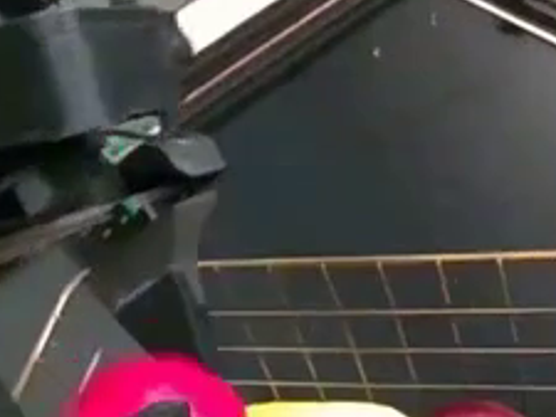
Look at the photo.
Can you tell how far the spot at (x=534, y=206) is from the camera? approximately 20.7 inches
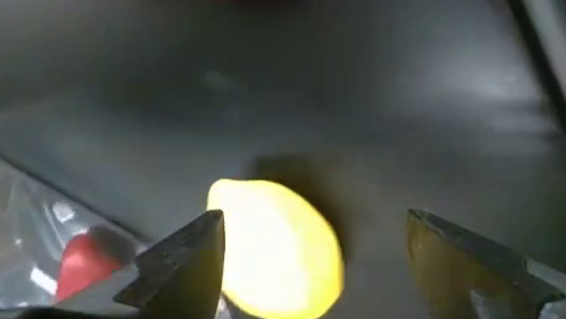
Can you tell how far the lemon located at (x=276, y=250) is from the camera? approximately 6.6 inches
